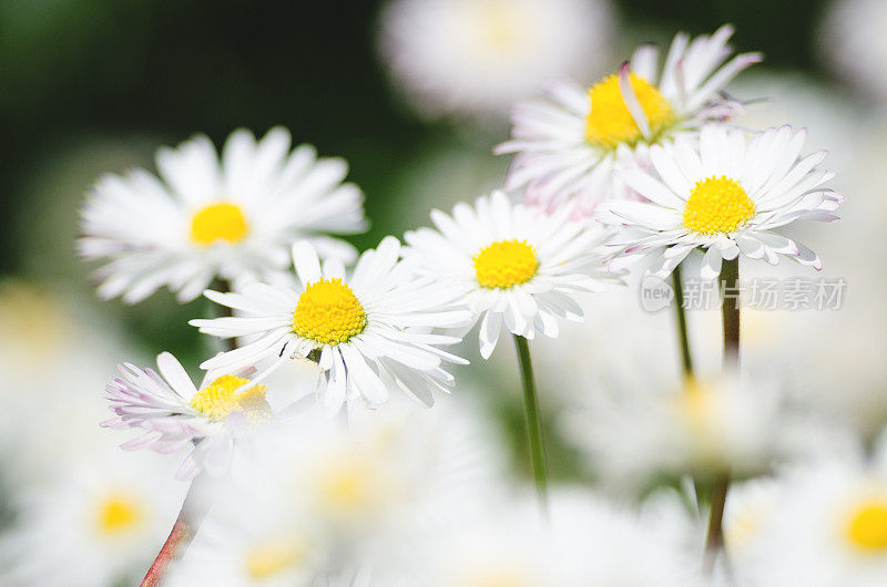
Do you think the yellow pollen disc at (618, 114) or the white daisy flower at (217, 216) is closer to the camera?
the yellow pollen disc
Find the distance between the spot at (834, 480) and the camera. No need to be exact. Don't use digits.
twelve centimetres
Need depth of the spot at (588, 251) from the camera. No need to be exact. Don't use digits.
twelve centimetres
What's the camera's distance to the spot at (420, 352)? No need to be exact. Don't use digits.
eleven centimetres
